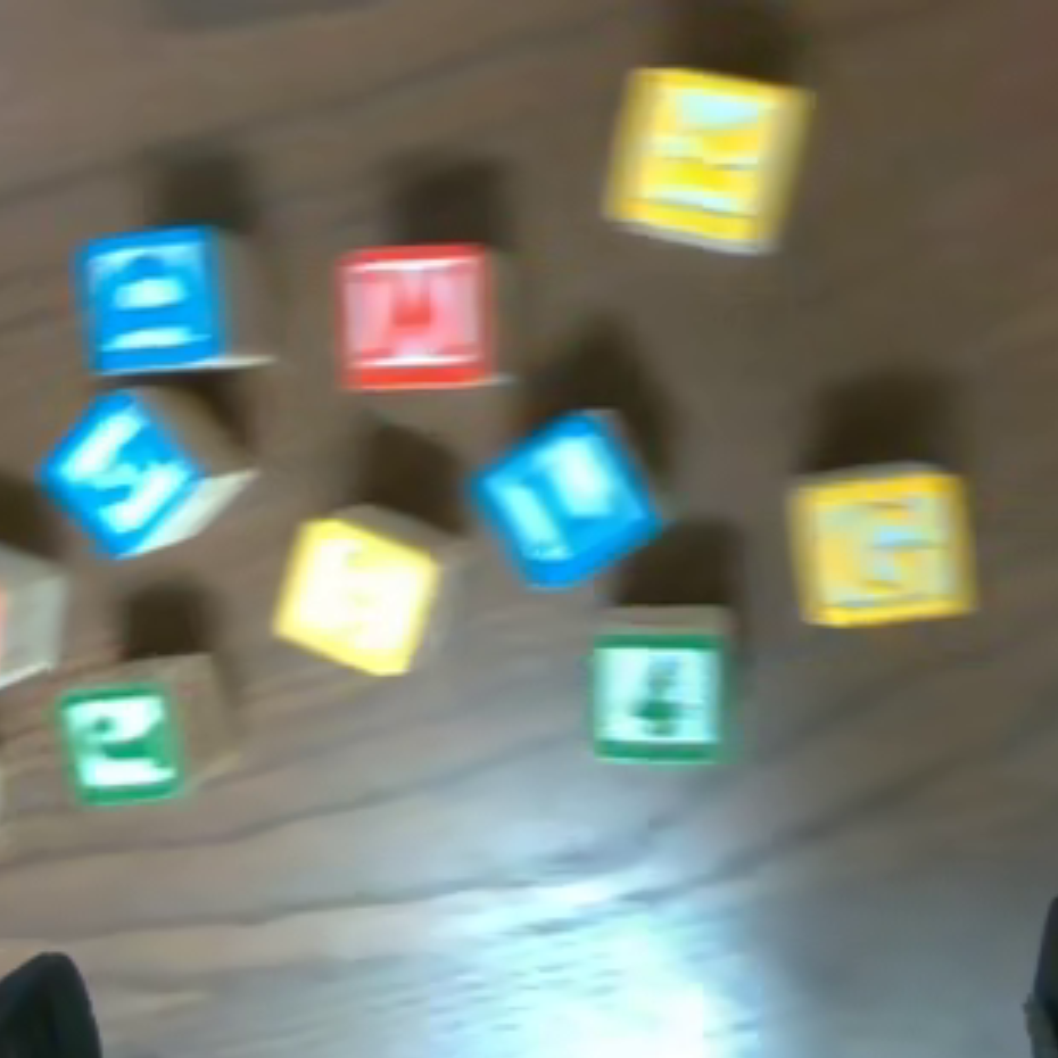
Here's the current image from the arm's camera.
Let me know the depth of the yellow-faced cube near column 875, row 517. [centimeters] 23.2 centimeters
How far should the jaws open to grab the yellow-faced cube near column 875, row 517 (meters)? 0.035 meters
